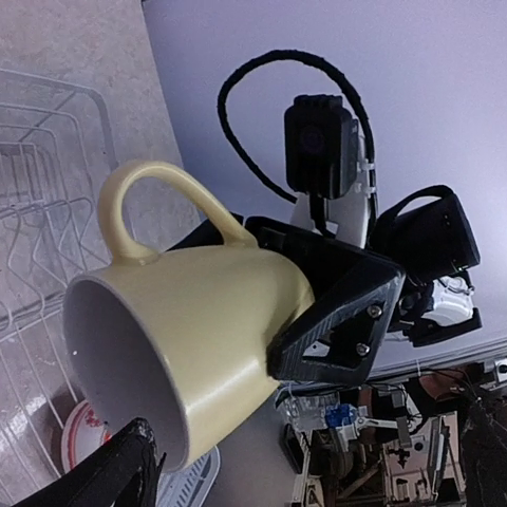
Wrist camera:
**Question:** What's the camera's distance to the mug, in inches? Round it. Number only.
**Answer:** 4

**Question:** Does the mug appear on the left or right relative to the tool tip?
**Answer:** left

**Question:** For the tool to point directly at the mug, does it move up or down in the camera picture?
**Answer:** up

